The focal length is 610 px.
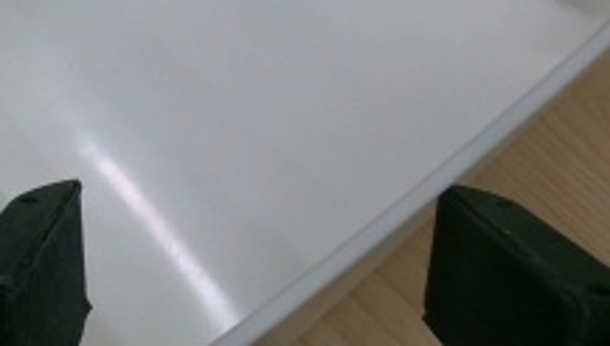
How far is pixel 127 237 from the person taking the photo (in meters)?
0.181

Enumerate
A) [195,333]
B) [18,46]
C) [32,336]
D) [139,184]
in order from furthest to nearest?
[18,46], [139,184], [195,333], [32,336]

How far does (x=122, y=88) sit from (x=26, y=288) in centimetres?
15.2

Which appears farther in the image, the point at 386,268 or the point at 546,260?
the point at 386,268

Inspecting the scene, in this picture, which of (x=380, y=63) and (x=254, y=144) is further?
(x=380, y=63)

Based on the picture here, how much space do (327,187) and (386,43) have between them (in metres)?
0.066

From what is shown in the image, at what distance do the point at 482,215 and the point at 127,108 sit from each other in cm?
14.6

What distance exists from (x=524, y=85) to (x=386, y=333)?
10.2 centimetres

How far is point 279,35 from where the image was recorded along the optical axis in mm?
228

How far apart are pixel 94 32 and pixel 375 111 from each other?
0.106 metres

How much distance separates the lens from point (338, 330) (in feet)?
0.566

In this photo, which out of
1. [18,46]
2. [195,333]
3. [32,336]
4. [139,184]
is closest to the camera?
[32,336]

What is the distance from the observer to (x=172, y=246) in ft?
0.593

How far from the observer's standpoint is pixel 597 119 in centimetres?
22.2

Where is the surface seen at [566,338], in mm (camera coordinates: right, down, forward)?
(29, 19, 73)

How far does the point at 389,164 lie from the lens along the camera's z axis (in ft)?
0.664

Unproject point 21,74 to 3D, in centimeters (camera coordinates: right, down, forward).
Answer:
(-10.2, -3.6, 20.6)

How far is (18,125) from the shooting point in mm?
196

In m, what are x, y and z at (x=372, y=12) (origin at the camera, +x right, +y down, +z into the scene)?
(0.024, -0.060, 0.238)

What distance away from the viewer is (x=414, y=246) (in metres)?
0.189

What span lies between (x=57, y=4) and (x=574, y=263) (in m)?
0.206

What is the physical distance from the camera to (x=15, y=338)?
6.3cm

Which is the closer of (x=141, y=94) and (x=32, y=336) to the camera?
(x=32, y=336)
